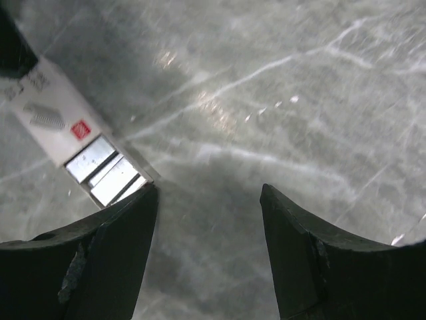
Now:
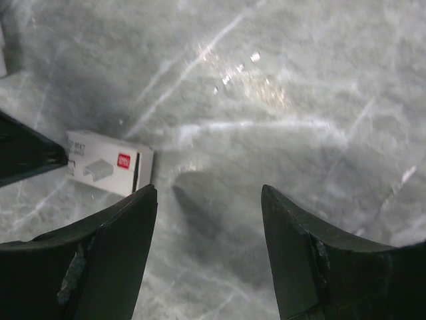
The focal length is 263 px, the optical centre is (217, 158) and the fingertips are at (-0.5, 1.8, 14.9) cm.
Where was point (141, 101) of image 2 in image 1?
[164, 103]
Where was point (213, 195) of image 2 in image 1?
[218, 221]
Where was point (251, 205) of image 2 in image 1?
[256, 241]
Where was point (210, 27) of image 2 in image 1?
[258, 56]
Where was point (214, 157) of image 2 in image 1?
[229, 183]
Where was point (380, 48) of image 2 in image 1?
[398, 127]
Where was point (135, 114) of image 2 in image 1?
[152, 115]
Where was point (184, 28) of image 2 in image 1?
[232, 47]
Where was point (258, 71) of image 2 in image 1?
[293, 113]
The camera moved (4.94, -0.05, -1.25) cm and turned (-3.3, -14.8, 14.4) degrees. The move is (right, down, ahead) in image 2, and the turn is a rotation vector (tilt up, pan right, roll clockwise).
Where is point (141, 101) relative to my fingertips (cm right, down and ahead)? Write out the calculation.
In image 1: (164, 103)
Lens distortion: small
With the camera's turn undone = (164, 103) rotated by (3.3, 14.8, -14.4) degrees = (218, 95)
Disparity in x = 218 - 141 = 77 px
Pixels from centre = 218 - 217 = 1 px
Depth = (focal length * move right - pixels from centre * move ahead) / disparity = (263 * 4.94 - 1 * (-1.25)) / 77 = (1299.22 - (-1.25)) / 77 = 1300.47 / 77 = 16.9 cm
Right of the camera = (x - centre x) * depth / focal length = (141 - 217) * 16.9 / 263 = -4.9 cm
Down from the camera = (y - centre y) * depth / focal length = (101 - 158) * 16.9 / 263 = -3.7 cm
Offset = (right, down, depth) - fingertips = (-4.9, -3.7, 16.9) - (-0.5, 1.8, 14.9) = (-4.4, -5.5, 2.0) cm
Is that point where the fingertips would close? no
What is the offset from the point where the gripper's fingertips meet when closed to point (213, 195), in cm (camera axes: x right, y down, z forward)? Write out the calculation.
In image 1: (218, 221)
Lens distortion: small
With the camera's turn undone = (218, 221) rotated by (3.3, 14.8, -14.4) degrees = (301, 197)
Disparity in x = 301 - 213 = 88 px
Pixels from centre = 301 - 217 = 84 px
Depth = (focal length * move right - pixels from centre * move ahead) / disparity = (263 * 4.94 - 84 * (-1.25)) / 88 = (1299.22 - (-105)) / 88 = 1404.22 / 88 = 16.0 cm
Right of the camera = (x - centre x) * depth / focal length = (213 - 217) * 16.0 / 263 = -0.2 cm
Down from the camera = (y - centre y) * depth / focal length = (195 - 158) * 16.0 / 263 = 2.3 cm
Offset = (right, down, depth) - fingertips = (-0.2, 2.3, 16.0) - (-0.5, 1.8, 14.9) = (0.3, 0.5, 1.1) cm
Is that point where the fingertips would close? maybe
